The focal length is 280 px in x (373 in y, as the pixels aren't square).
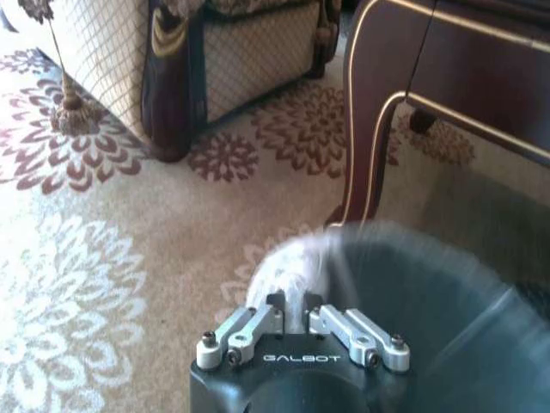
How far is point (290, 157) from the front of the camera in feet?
3.056

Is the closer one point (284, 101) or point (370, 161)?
point (370, 161)

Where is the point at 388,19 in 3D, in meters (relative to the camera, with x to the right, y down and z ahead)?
(0.188, -0.238, 0.465)

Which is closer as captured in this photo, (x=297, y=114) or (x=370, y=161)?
(x=370, y=161)

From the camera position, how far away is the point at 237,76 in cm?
90.0

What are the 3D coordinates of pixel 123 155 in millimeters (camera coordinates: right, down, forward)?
(-452, -117, 818)

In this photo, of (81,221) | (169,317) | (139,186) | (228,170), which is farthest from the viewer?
(228,170)

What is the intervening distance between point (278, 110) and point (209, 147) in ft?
1.111

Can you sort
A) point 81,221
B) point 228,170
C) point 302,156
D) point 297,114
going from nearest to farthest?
point 81,221 → point 228,170 → point 302,156 → point 297,114

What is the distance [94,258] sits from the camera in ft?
1.956

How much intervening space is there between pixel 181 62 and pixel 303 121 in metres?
0.523

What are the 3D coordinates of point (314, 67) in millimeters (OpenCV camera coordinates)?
(174, -483, 1273)

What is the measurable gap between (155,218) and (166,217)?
24 millimetres

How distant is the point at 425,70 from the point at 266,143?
1.902 ft

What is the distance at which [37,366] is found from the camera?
45.9cm

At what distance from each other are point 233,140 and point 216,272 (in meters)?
0.428

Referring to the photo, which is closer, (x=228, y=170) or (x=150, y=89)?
(x=150, y=89)

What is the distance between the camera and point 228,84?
0.876 metres

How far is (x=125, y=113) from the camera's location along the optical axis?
758mm

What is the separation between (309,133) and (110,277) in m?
0.733

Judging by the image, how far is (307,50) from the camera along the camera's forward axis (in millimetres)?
1167

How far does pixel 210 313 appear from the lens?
55.1 centimetres

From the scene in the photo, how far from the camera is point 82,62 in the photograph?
0.824m
